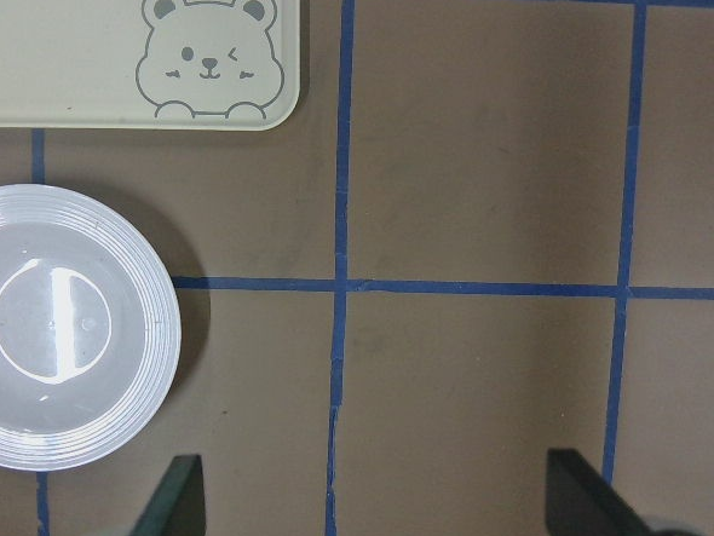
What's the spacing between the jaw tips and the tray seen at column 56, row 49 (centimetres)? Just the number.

42.2

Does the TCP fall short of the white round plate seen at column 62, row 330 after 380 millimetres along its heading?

no

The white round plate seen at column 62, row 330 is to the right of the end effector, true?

no

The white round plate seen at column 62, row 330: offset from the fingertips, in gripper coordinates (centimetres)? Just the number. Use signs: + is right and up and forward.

-23.1, -3.2, 29.7

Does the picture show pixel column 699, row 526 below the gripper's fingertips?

yes

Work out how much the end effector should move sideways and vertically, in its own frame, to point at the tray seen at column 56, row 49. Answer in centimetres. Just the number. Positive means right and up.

-22.6, 19.2

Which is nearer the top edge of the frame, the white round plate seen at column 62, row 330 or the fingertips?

the white round plate seen at column 62, row 330

